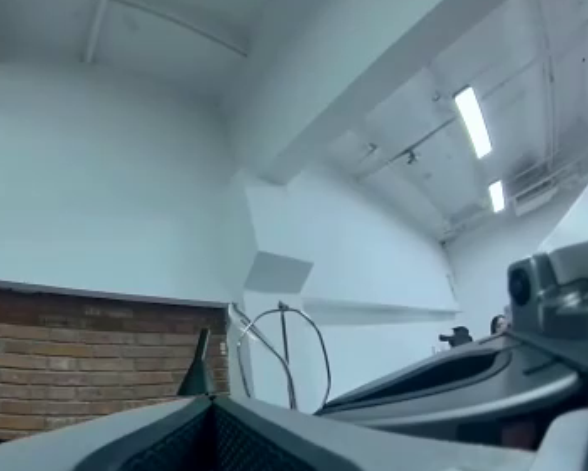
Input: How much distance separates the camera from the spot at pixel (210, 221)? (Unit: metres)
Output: 1.363m
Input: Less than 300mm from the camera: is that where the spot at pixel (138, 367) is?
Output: No
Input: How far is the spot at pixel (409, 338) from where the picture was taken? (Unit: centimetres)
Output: 292.1cm
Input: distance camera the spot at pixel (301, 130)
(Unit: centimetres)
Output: 134.5cm
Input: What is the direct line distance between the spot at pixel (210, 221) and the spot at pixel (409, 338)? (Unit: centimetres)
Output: 274.7cm
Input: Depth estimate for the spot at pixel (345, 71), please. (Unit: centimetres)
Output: 118.8cm
